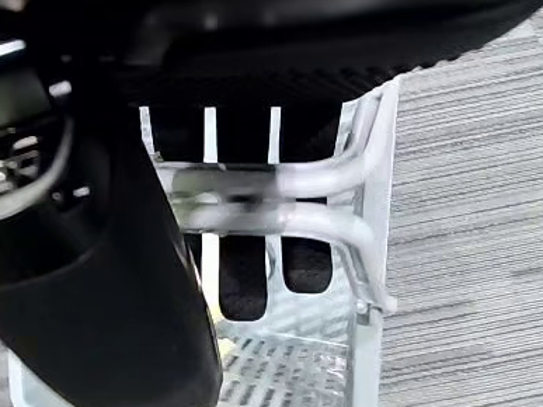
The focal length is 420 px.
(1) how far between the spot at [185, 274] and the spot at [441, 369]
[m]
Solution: 0.597 m
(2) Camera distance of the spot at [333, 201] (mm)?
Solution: 130 mm
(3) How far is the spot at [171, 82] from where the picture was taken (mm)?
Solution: 63 mm
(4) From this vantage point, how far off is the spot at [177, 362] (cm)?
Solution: 7.2 cm
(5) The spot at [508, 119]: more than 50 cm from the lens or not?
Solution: Yes
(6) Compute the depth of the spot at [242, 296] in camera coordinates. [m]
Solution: 0.135 m
